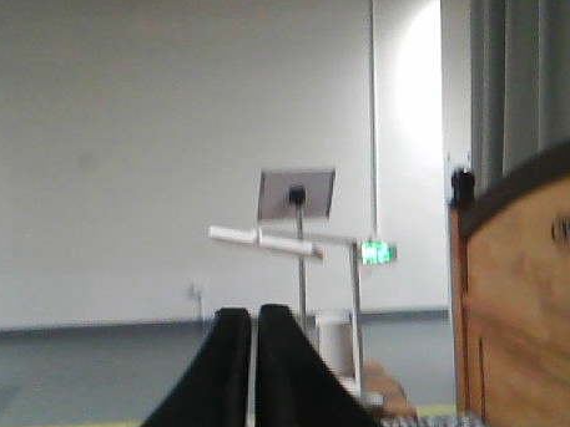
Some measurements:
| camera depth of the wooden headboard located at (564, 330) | 1.15 m |
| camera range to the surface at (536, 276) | 1.23 m |
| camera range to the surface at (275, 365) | 0.10 m |
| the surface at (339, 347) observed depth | 1.96 m |
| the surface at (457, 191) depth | 1.58 m |
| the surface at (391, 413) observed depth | 1.68 m |
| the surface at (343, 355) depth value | 1.96 m |
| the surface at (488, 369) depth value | 1.47 m |
